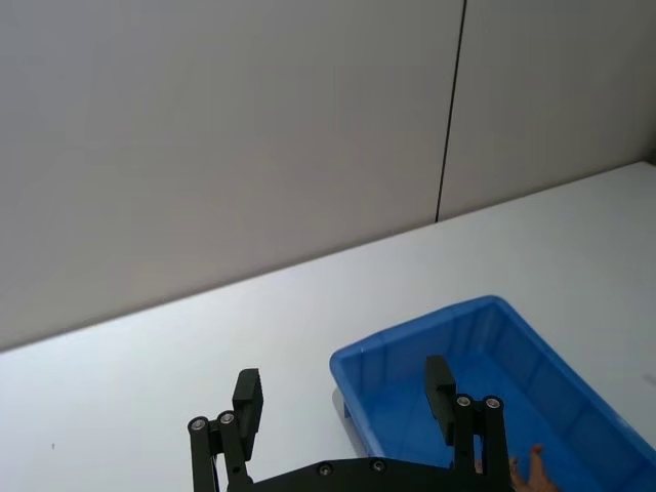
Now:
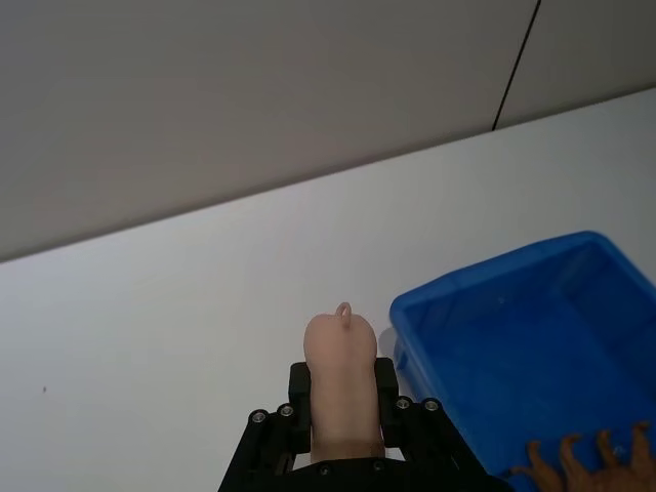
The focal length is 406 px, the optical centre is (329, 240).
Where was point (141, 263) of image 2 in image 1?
[141, 340]
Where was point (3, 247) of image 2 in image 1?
[30, 330]
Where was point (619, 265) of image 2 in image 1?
[513, 321]
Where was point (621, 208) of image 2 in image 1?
[538, 279]
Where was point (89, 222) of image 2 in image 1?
[101, 308]
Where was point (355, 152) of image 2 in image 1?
[319, 244]
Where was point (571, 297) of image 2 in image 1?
[492, 353]
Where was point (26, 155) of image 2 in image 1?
[59, 256]
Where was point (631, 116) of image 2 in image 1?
[549, 205]
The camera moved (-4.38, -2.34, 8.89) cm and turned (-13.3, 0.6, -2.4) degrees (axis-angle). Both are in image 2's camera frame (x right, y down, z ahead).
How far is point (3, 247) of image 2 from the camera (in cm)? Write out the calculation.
Match in image 1: (30, 330)
Lens distortion: small
Without the rotation = (30, 330) rotated by (13.3, -0.6, 2.4) degrees = (28, 222)
Shift in x = 28 - 3 = 25 px
Pixels from centre = 28 - 329 = -301 px
Depth = (focal length × move right - pixels from centre × move ahead) / shift = (406 × (-4.38) - (-301) × 8.89) / 25 = (-1778.28 - (-2675.89)) / 25 = 897.61 / 25 = 35.9 cm
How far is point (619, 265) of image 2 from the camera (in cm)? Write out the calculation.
Match in image 1: (513, 321)
Lens distortion: small
Without the rotation = (513, 321) rotated by (13.3, -0.6, 2.4) degrees = (503, 233)
Shift in x = 503 - 619 = -116 px
Pixels from centre = 503 - 329 = 174 px
Depth = (focal length × move right - pixels from centre × move ahead) / shift = (406 × (-4.38) - 174 × 8.89) / (-116) = (-1778.28 - 1546.86) / (-116) = -3325.14 / (-116) = 28.7 cm
